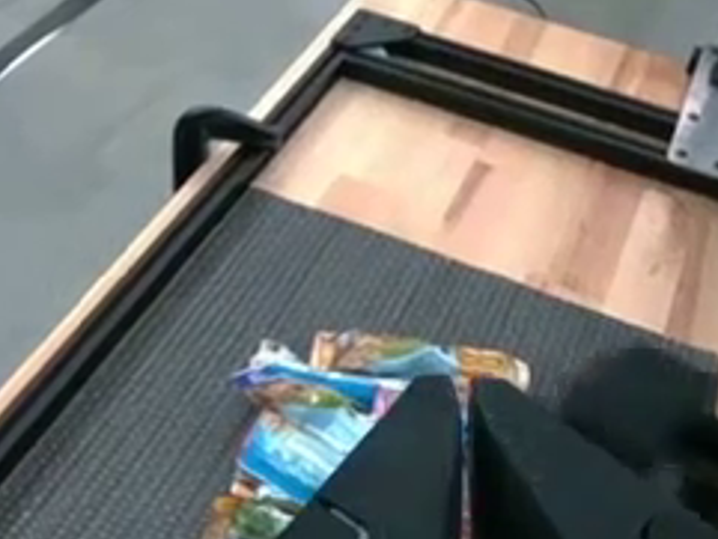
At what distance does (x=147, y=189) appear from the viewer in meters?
1.91

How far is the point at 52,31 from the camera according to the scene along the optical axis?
226.9cm

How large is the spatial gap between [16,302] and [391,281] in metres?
1.20

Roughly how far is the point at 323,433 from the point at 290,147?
0.958 feet

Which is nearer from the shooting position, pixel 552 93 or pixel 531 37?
pixel 552 93

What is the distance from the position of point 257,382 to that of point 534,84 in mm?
404

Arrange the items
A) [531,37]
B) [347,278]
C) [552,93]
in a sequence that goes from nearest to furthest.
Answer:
[347,278] → [552,93] → [531,37]

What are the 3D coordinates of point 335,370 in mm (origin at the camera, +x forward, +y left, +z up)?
(586, 14, -61)

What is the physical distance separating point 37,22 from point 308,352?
6.369 ft

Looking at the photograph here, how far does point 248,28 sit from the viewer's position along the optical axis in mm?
2329

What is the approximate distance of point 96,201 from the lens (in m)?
1.88

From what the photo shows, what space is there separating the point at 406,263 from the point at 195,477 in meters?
0.22

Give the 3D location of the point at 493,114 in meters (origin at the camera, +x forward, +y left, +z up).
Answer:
(0.790, -0.111, 0.128)

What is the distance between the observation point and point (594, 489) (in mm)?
76

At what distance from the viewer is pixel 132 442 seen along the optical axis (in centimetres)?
56.0

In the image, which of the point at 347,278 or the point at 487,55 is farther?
the point at 487,55

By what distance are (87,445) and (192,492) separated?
0.07 meters

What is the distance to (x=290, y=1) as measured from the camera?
242.7 cm

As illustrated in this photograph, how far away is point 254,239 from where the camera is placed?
682mm

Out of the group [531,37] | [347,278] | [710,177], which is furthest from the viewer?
[531,37]

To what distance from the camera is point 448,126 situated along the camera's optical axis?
30.99 inches

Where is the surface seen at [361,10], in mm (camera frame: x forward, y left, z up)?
(866, -3, 234)
